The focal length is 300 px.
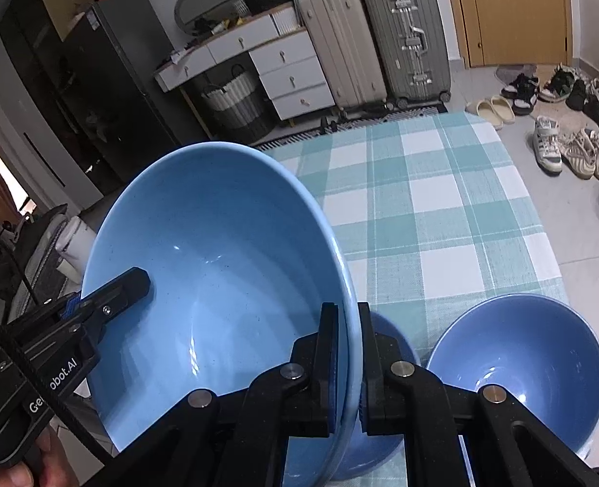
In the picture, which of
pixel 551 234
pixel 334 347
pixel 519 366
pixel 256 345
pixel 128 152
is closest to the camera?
pixel 334 347

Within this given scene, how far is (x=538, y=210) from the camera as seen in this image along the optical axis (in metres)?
0.778

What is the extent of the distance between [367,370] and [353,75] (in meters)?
1.627

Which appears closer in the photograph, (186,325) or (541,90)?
(186,325)

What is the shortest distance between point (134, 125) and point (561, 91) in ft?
9.095

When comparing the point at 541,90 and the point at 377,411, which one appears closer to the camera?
the point at 377,411

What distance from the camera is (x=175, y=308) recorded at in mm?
182

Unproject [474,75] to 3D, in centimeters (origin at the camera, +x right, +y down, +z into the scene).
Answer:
(110.7, -111.5, 147.3)

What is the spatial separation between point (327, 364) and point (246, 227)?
0.351 feet

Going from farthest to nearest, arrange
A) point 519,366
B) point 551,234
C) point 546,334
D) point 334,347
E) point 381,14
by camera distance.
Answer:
point 381,14
point 551,234
point 519,366
point 546,334
point 334,347

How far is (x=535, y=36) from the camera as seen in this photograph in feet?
3.855

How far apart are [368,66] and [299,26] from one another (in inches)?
16.93

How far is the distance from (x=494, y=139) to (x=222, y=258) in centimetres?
53.6

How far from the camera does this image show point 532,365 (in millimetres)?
211

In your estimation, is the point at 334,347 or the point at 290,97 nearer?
the point at 334,347

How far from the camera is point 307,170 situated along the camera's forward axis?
0.606 meters

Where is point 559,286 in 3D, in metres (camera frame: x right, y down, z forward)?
(0.315, 0.055, 0.259)

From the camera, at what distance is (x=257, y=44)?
1330 millimetres

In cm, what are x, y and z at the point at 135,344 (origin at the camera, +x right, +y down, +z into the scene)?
(-10.8, 6.4, 16.3)

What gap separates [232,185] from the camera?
152mm

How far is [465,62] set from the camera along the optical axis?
1536mm

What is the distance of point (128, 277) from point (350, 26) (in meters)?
1.517

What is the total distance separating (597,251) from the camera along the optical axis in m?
0.586
